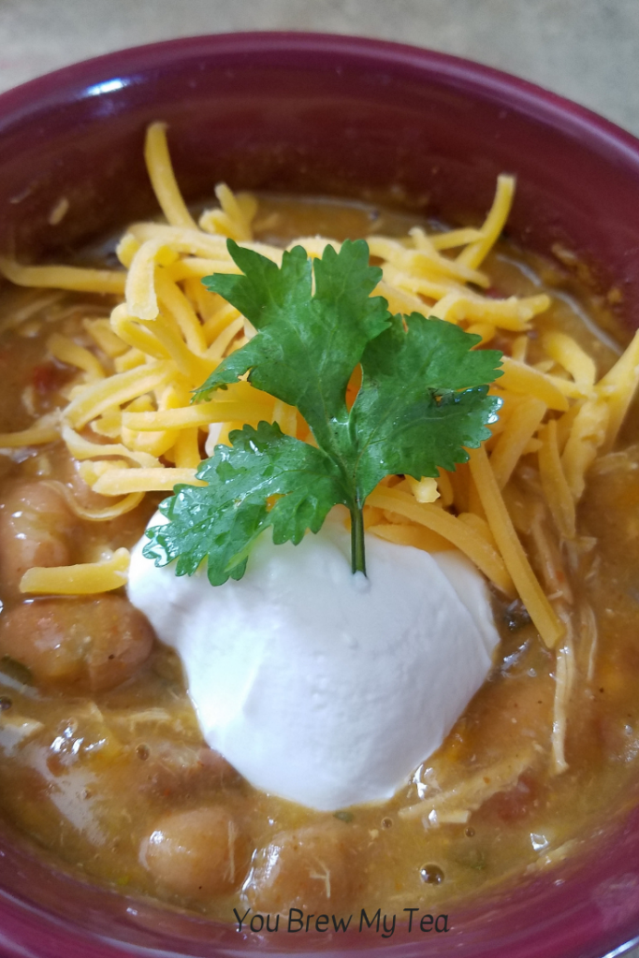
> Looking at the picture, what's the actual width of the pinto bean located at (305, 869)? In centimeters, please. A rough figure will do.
1 cm
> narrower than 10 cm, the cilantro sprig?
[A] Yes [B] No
A
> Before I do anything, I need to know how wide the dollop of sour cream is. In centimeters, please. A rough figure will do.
4 cm
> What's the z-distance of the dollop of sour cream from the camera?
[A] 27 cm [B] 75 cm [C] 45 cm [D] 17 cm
D
